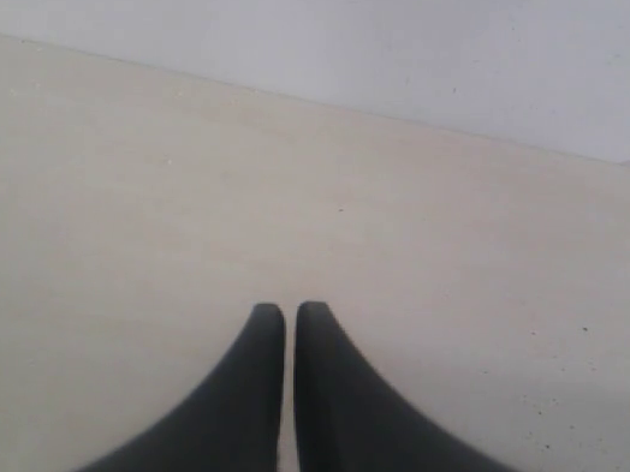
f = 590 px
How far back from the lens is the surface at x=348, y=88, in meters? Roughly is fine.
approx. 0.67 meters

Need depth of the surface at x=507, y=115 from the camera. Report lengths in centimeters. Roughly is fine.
approx. 67 centimeters

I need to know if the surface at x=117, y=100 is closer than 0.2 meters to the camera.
no

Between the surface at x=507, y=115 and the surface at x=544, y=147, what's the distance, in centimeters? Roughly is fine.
approx. 6 centimeters

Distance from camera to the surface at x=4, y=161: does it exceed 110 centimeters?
no

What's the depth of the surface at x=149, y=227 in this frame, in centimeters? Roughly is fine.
approx. 43 centimeters

